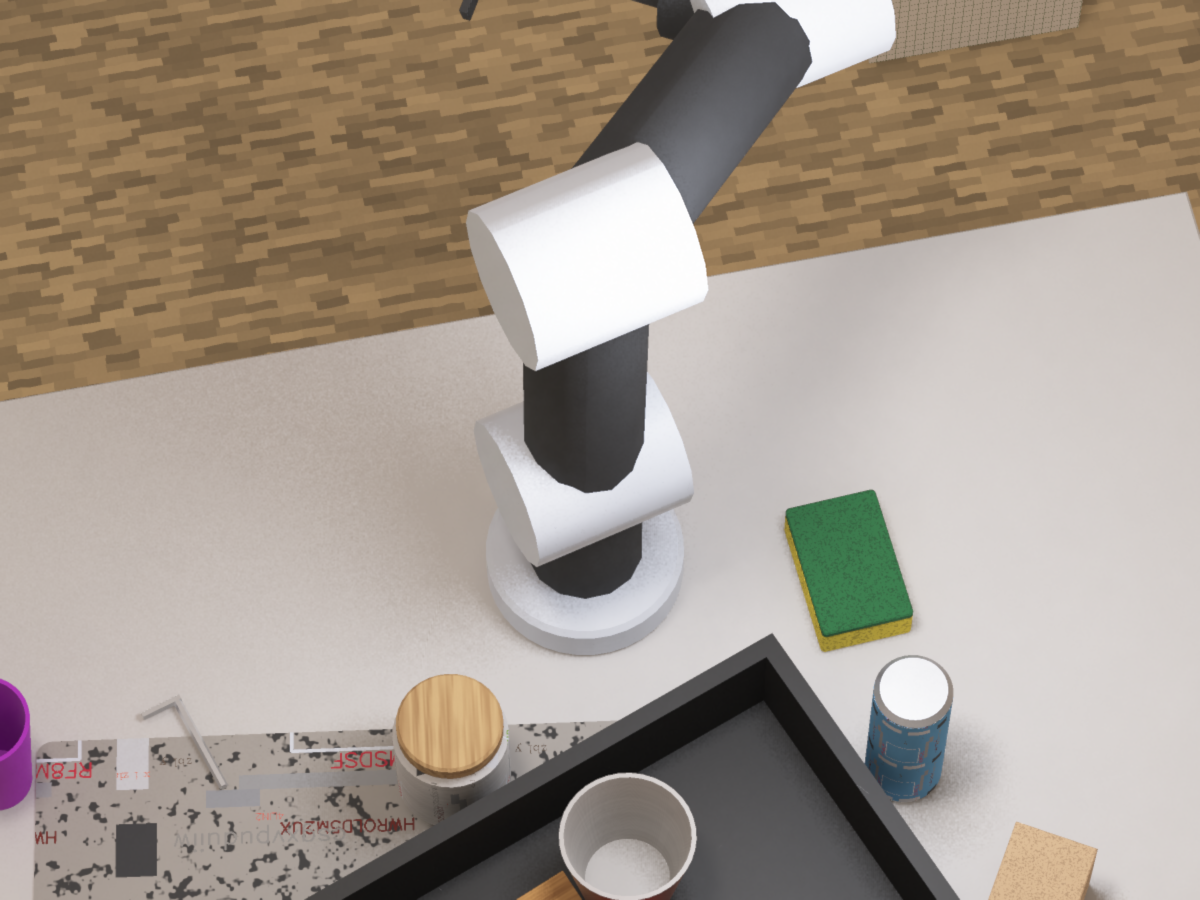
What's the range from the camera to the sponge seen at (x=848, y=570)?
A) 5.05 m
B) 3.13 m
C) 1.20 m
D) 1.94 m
B
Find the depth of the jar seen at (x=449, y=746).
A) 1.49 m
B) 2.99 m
B
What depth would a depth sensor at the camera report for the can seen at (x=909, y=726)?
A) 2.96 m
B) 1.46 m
A
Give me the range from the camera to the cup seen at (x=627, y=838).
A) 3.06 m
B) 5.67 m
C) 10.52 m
A
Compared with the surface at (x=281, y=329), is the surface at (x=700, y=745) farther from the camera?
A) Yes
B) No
B
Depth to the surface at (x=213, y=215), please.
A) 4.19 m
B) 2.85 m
A
